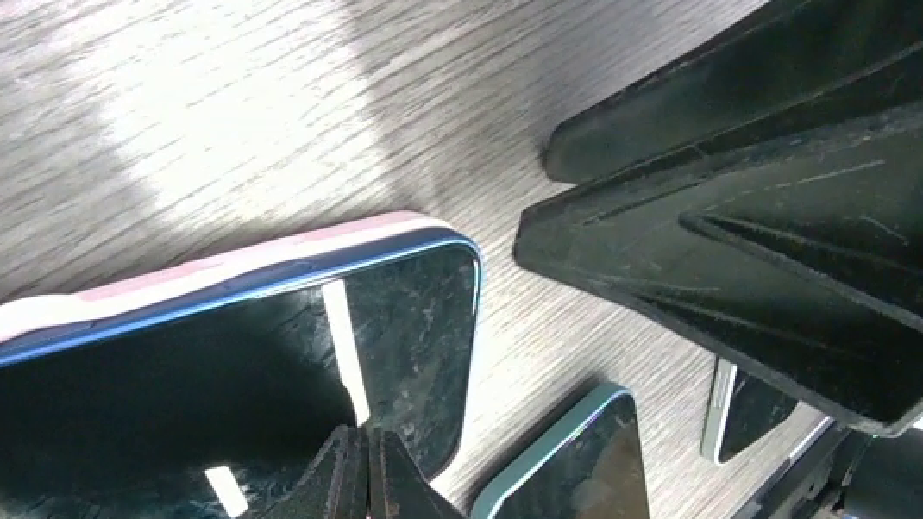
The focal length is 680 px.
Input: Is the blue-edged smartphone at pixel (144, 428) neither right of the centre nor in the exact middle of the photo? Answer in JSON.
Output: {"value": "yes"}
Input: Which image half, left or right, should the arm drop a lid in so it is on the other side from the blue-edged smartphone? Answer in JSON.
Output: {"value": "right"}
